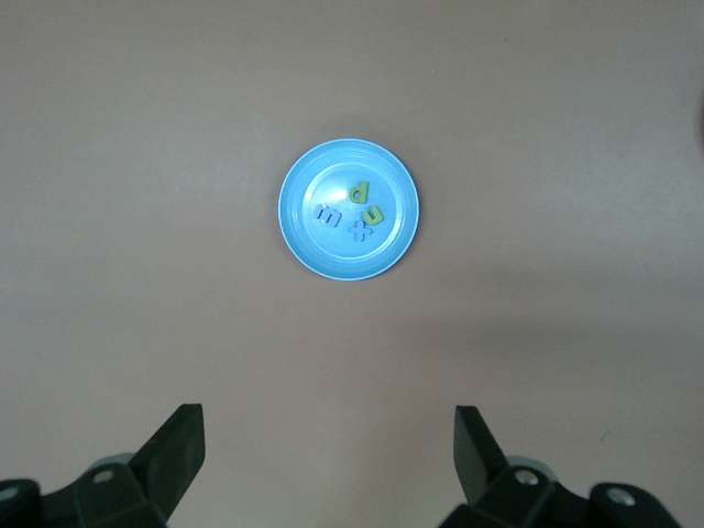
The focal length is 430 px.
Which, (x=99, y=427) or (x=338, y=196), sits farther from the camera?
(x=99, y=427)

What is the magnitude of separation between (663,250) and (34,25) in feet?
3.168

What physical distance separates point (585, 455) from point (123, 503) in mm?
728

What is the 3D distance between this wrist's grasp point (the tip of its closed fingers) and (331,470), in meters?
0.573

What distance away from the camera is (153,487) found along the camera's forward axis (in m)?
0.115

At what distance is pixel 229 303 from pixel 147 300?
0.129 m

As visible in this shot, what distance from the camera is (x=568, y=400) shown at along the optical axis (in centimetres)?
64.1

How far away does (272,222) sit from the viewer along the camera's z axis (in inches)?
24.93

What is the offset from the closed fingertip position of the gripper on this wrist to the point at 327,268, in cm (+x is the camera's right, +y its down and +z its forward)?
(-3.0, -6.2, 45.4)

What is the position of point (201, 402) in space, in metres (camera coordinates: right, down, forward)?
(-0.244, 0.211, 0.673)

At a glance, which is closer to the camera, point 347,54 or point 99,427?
point 347,54

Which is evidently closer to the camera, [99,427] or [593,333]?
[593,333]

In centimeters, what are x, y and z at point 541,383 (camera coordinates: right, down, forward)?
(28.1, 17.3, 64.0)

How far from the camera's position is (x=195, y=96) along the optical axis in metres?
0.616

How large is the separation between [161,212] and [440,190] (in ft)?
1.369

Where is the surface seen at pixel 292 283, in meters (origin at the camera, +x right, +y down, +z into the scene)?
(-0.095, 0.022, 0.642)

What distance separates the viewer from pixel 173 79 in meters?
0.615

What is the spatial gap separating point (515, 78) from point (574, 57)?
0.084m

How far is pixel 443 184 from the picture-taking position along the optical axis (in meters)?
0.613

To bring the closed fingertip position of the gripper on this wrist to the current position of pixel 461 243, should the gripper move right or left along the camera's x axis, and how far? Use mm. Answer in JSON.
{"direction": "right", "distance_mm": 165}

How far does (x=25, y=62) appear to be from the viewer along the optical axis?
0.623 meters

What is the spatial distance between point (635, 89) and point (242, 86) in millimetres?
549

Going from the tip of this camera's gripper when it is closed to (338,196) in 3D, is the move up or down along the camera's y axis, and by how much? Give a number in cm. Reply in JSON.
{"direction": "up", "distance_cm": 16.7}

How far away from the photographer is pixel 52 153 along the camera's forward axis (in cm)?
63.8

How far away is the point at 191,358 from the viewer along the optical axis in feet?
2.183
